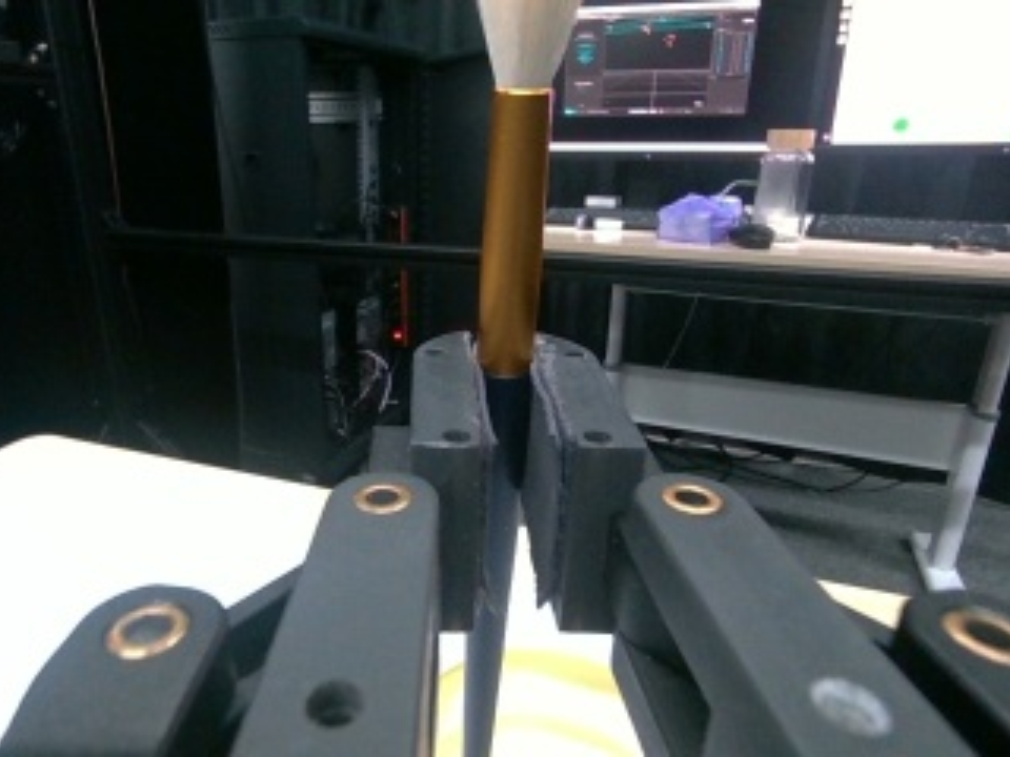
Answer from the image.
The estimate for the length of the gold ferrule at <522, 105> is 0.04 m.
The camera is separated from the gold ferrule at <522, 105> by 0.09 m.
